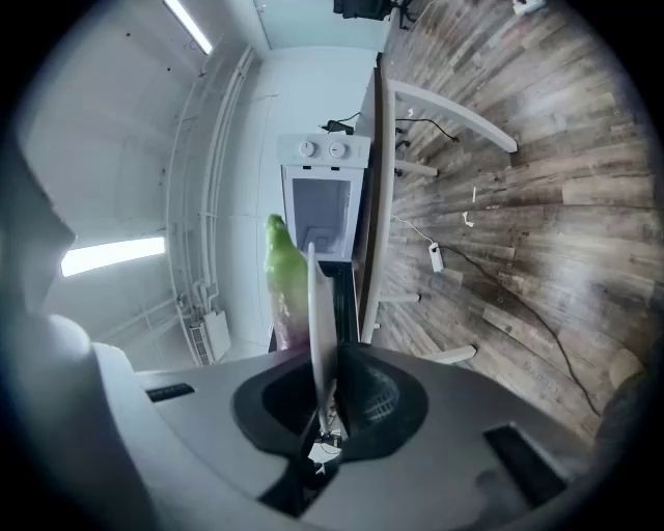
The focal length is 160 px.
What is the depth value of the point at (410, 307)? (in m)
1.5 metres.

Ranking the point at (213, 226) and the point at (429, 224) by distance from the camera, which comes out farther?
The point at (213, 226).

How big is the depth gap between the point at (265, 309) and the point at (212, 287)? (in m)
0.5 metres.

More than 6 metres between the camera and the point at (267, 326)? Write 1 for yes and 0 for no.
0

